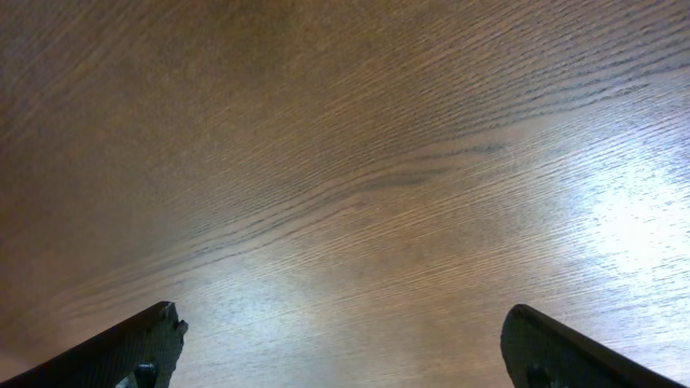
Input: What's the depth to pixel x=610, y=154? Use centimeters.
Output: roughly 20.3 centimeters
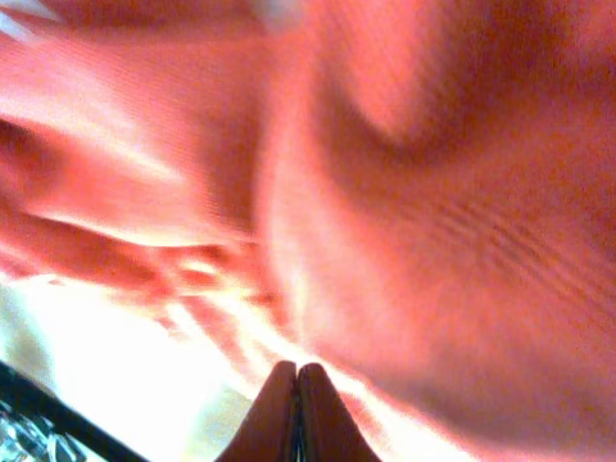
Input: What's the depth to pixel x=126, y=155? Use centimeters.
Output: roughly 10.3 centimeters
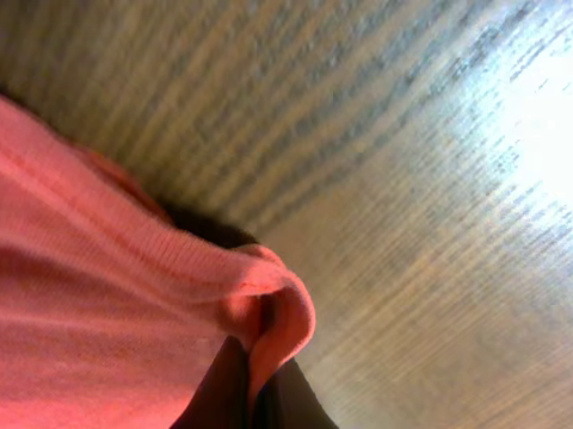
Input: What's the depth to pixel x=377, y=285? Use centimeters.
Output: roughly 9.0 centimeters
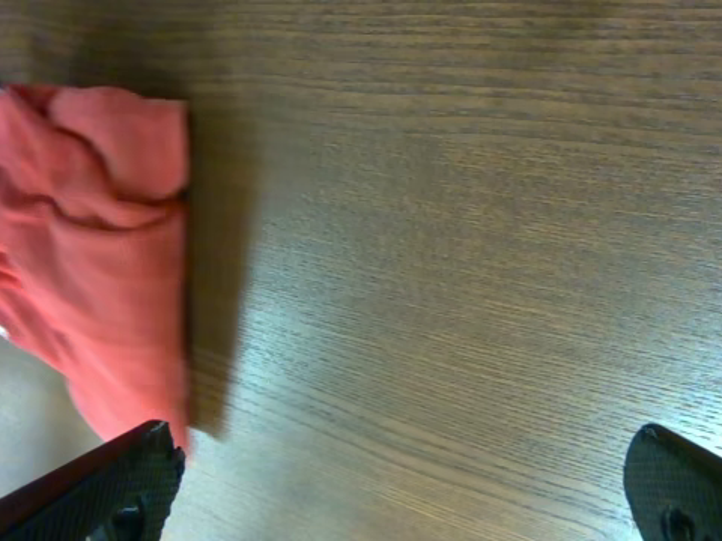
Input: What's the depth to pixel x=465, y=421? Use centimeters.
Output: roughly 22.4 centimeters
